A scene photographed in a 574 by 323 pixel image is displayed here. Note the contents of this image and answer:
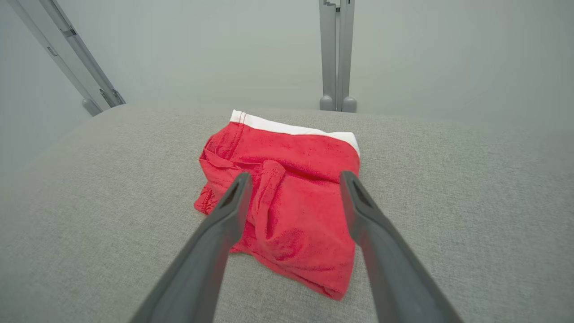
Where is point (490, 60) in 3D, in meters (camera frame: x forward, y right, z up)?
(0.461, 0.445, 0.220)

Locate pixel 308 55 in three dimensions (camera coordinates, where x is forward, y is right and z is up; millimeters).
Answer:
(600, 61, 288)

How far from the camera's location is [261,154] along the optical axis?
22.1 centimetres

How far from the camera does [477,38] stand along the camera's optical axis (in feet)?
1.459

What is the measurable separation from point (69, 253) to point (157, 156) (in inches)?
6.06

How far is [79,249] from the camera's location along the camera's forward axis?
23.7 centimetres

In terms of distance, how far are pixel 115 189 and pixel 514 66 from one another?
781mm

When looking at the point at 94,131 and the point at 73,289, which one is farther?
the point at 94,131

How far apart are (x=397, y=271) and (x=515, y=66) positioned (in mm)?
648

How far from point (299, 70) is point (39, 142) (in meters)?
0.981

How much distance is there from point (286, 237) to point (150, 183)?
0.229 m

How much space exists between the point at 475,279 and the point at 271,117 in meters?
0.326

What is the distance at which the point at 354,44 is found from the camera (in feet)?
1.776

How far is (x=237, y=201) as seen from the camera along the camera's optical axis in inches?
3.49

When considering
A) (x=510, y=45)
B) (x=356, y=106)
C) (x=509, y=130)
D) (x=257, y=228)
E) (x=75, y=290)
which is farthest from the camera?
(x=356, y=106)

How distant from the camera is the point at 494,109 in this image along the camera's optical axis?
20.67 inches

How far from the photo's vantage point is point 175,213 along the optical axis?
0.251 meters

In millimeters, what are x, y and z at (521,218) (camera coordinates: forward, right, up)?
(195, 219, -53)

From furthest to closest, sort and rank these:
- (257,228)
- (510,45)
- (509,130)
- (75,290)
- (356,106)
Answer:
(356,106) > (510,45) > (509,130) > (75,290) > (257,228)

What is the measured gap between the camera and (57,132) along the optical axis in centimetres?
83.2

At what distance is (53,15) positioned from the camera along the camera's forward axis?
768mm

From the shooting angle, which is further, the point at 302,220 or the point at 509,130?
the point at 509,130

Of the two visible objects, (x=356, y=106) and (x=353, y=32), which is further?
(x=356, y=106)
